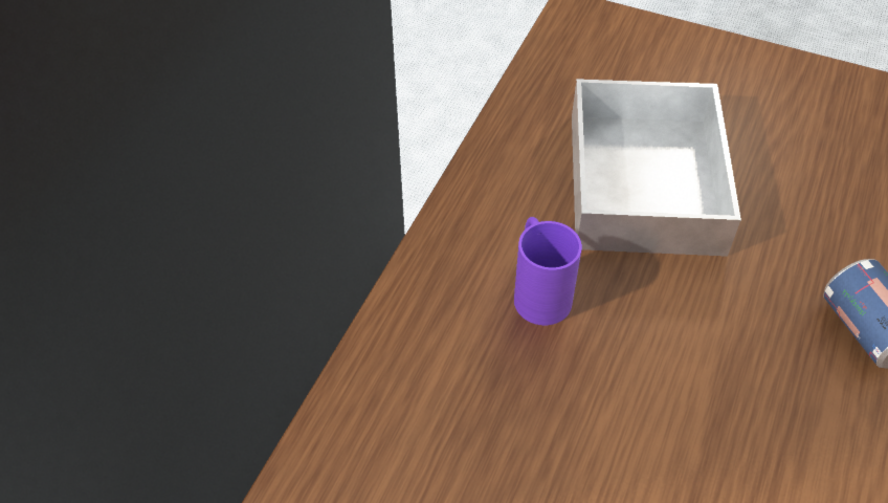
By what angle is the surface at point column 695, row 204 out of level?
0°
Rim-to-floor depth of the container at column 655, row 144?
2.5 inches
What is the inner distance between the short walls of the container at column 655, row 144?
9.2 inches
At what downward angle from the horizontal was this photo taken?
51°
